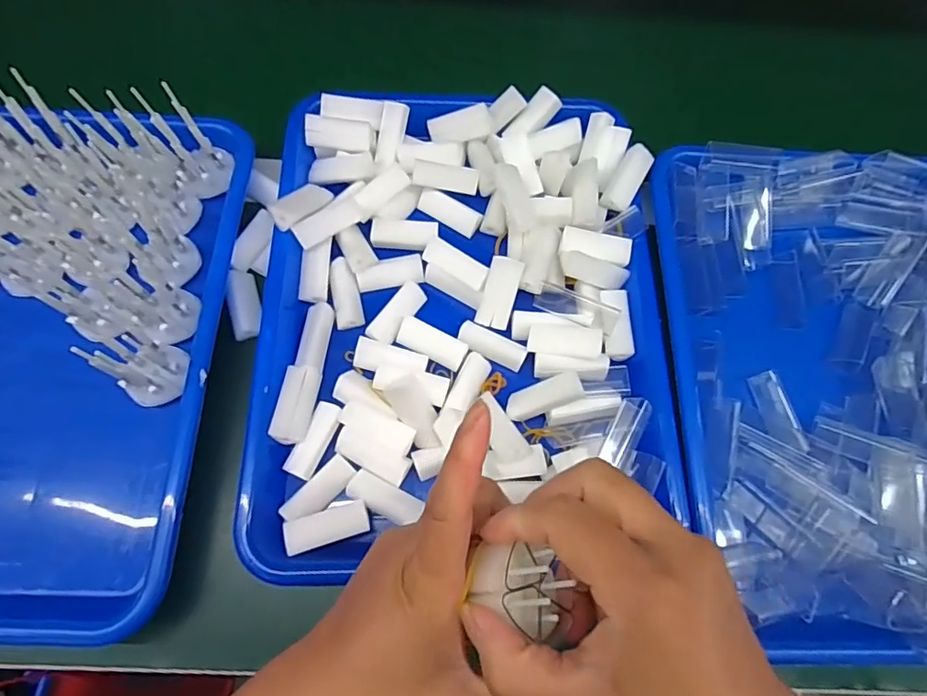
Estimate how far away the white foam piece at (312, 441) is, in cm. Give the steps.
Edges: (333, 404), (295, 476)
True size ~ 4.8 cm
Size in the image = sqrt((333 - 295)**2 + (476 - 404)**2) = 81 px
Focal length ~ 530 px
Distance = focal length * true size / size in the image = 530 * 4.8 / 81 = 31.4 cm
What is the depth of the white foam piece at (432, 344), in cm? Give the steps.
Edges: (400, 326), (463, 359)
True size ~ 4.6 cm
Size in the image = sqrt((463 - 400)**2 + (359 - 326)**2) = 71 px
Distance = focal length * true size / size in the image = 530 * 4.6 / 71 = 34.3 cm
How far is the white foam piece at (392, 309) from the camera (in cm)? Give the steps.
Edges: (419, 285), (374, 340)
True size ~ 4.7 cm
Size in the image = sqrt((419 - 374)**2 + (340 - 285)**2) = 71 px
Distance = focal length * true size / size in the image = 530 * 4.7 / 71 = 35.1 cm
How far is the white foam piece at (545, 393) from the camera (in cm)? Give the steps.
Edges: (506, 412), (581, 381)
True size ~ 4.8 cm
Size in the image = sqrt((581 - 506)**2 + (412 - 381)**2) = 81 px
Distance = focal length * true size / size in the image = 530 * 4.8 / 81 = 31.4 cm
